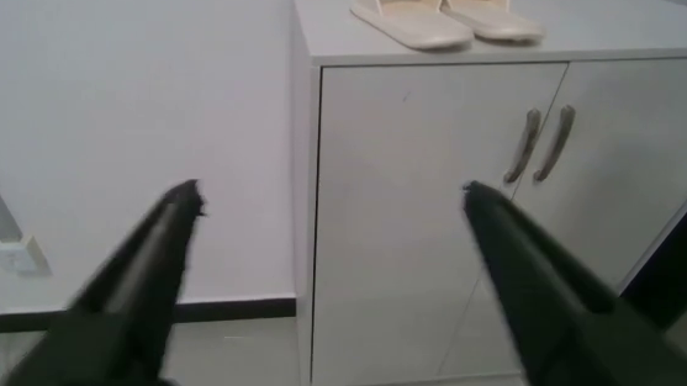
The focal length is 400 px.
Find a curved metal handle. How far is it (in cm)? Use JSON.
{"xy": [534, 116], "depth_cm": 39.1}
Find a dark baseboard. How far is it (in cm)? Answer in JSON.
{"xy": [202, 312], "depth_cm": 90.7}
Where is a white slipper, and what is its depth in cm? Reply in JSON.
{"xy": [403, 12], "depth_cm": 39.2}
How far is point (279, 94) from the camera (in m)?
0.622
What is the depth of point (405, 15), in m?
0.385
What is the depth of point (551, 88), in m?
0.381
